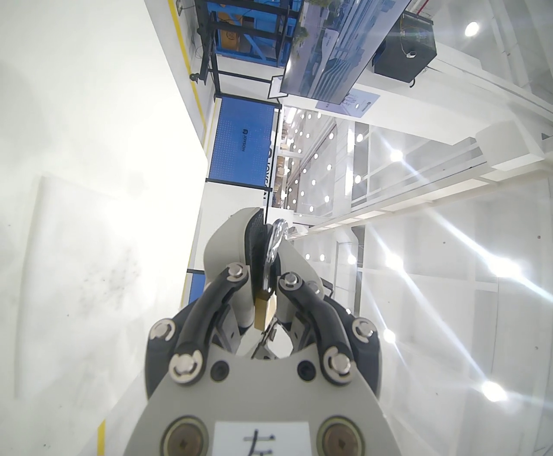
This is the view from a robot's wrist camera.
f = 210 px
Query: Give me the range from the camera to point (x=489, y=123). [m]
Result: Approx. 3.04 m.
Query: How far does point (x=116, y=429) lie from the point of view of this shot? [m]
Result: Approx. 1.69 m.
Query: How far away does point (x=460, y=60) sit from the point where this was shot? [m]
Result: Approx. 2.79 m.
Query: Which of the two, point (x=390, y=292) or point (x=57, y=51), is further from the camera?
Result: Point (x=390, y=292).
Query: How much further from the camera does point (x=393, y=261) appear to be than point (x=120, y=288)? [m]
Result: Approx. 5.99 m.
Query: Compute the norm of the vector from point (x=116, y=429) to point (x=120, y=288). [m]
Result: Approx. 2.53 m.
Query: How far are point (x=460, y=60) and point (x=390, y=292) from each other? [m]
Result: Approx. 5.62 m.
